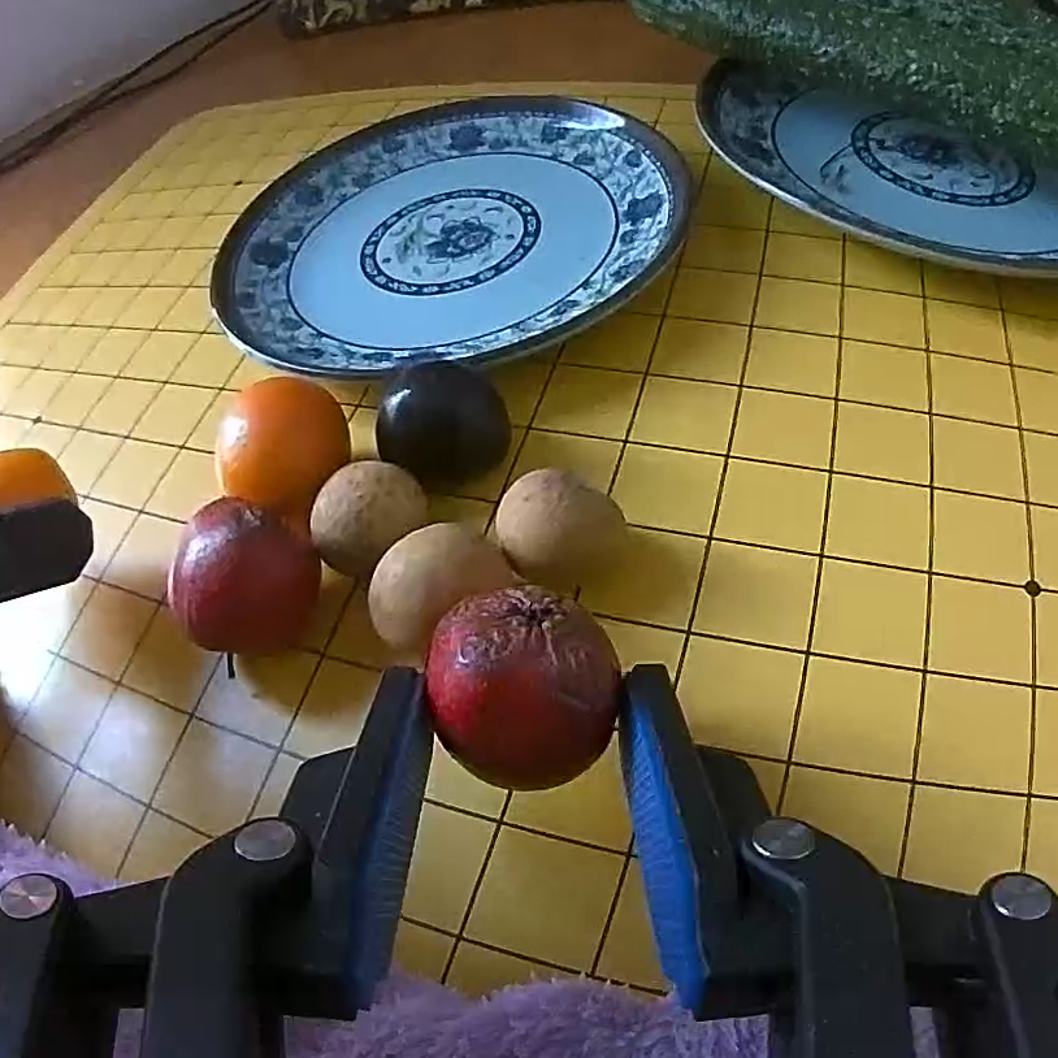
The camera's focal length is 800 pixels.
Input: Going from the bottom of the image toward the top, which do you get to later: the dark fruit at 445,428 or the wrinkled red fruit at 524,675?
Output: the dark fruit
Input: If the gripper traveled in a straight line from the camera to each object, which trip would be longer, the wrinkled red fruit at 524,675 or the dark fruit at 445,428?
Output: the dark fruit
